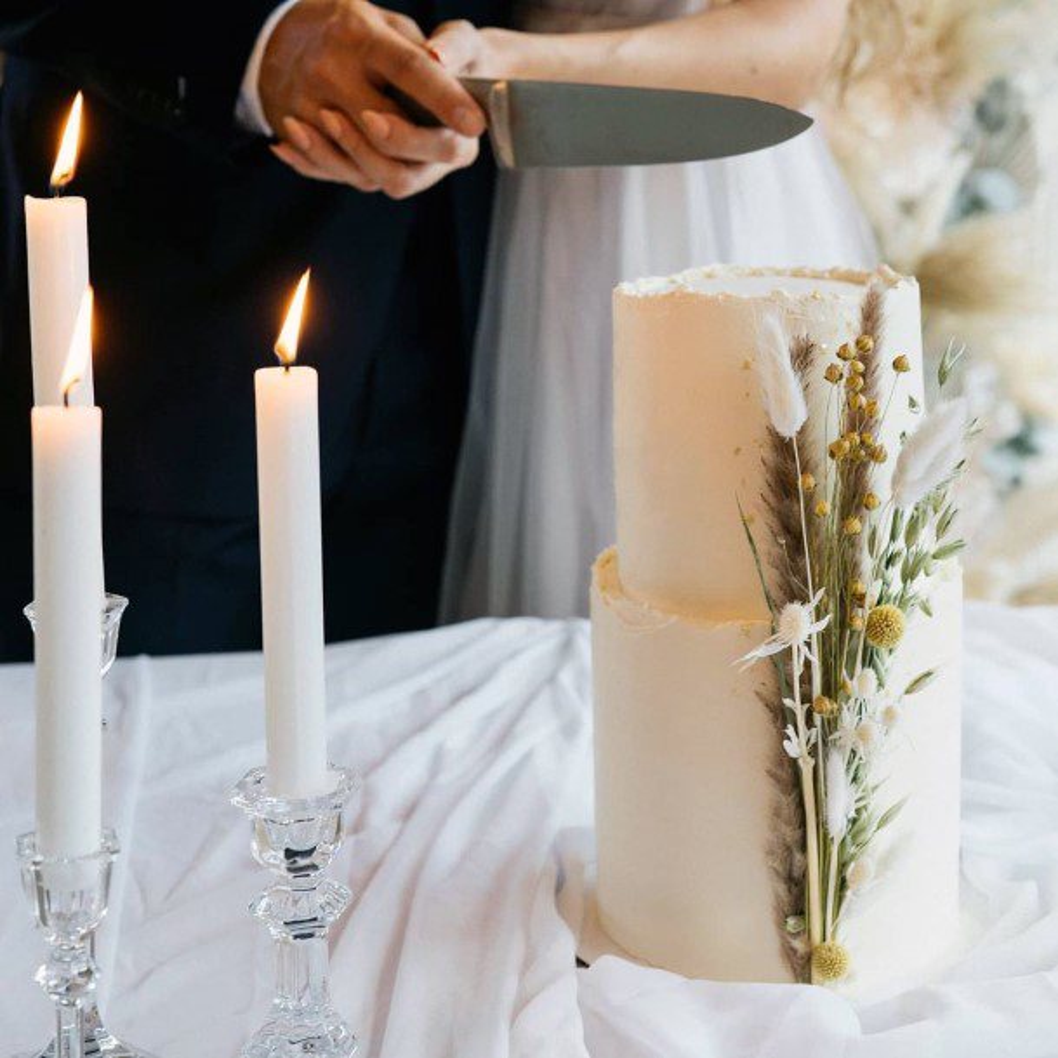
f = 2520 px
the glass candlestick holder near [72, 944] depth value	36.7 inches.
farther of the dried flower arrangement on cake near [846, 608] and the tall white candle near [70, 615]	The dried flower arrangement on cake.
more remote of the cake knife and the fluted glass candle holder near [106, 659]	The cake knife.
